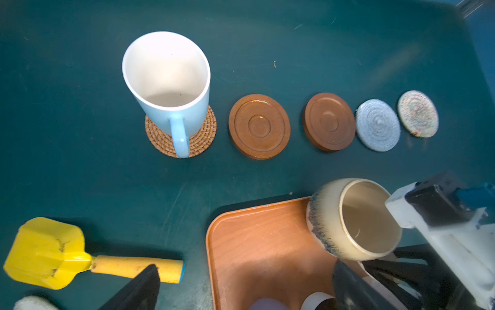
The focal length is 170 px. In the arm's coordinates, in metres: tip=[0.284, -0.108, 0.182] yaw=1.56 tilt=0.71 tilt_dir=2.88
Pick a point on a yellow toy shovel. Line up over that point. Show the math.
Yellow toy shovel: pixel (48, 252)
Spot straight below the gripper: (218, 233)
Error right in the image ≈ -0.192 m
Error up in the image ≈ -0.010 m
Image right, in the arm's axes = (cos(yaw), sin(yaw)) = (cos(1.56), sin(1.56)) = (0.011, 1.000)
Image up, in the arm's axes = (-sin(yaw), cos(yaw)) = (-1.000, 0.011)
Move = error right × image right + error up × image up = -0.192 × (0.011, 1.000) + (-0.010) × (-1.000, 0.011) = (0.008, -0.192) m
Goal = tip + move = (0.284, -0.108) + (0.008, -0.192) = (0.292, -0.300) m
Distance to move = √(0.008² + (-0.192)²) = 0.192 m
Lined up to begin with (within 0.02 m)? 0.192 ≥ 0.02, so no
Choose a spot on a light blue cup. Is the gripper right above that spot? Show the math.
Light blue cup: pixel (171, 88)
Spot straight below the gripper: (218, 233)
Error right in the image ≈ -0.072 m
Error up in the image ≈ 0.183 m
Image right, in the arm's axes = (cos(yaw), sin(yaw)) = (cos(1.56), sin(1.56)) = (0.011, 1.000)
Image up, in the arm's axes = (-sin(yaw), cos(yaw)) = (-1.000, 0.011)
Move = error right × image right + error up × image up = -0.072 × (0.011, 1.000) + 0.183 × (-1.000, 0.011) = (-0.184, -0.070) m
Goal = tip + move = (0.284, -0.108) + (-0.184, -0.070) = (0.100, -0.178) m
Distance to move = √((-0.184)² + (-0.070)²) = 0.197 m
Lined up (within 0.02 m)? 0.197 ≥ 0.02, so no
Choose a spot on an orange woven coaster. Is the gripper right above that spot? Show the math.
Orange woven coaster: pixel (204, 134)
Spot straight below the gripper: (218, 233)
Error right in the image ≈ -0.027 m
Error up in the image ≈ 0.140 m
Image right, in the arm's axes = (cos(yaw), sin(yaw)) = (cos(1.56), sin(1.56)) = (0.011, 1.000)
Image up, in the arm's axes = (-sin(yaw), cos(yaw)) = (-1.000, 0.011)
Move = error right × image right + error up × image up = -0.027 × (0.011, 1.000) + 0.140 × (-1.000, 0.011) = (-0.140, -0.025) m
Goal = tip + move = (0.284, -0.108) + (-0.140, -0.025) = (0.144, -0.133) m
Distance to move = √((-0.140)² + (-0.025)²) = 0.142 m
Lined up (within 0.02 m)? 0.142 ≥ 0.02, so no
